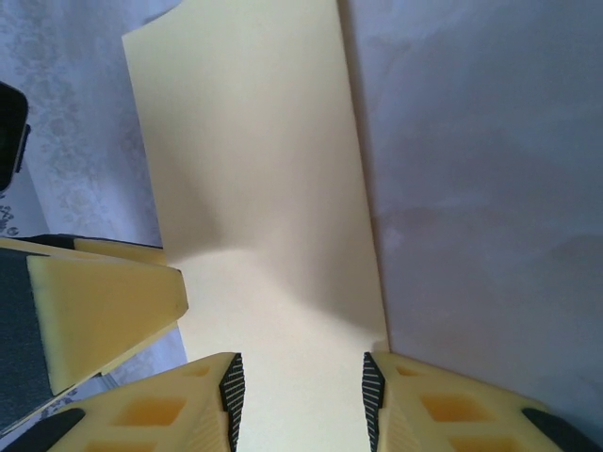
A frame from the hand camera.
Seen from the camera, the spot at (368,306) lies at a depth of 89 mm.
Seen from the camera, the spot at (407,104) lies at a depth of 66 mm.
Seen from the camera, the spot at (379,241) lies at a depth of 80 mm.
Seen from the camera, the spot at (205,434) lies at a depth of 70 mm.
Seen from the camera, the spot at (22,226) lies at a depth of 573 mm.
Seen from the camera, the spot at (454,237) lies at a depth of 67 mm.
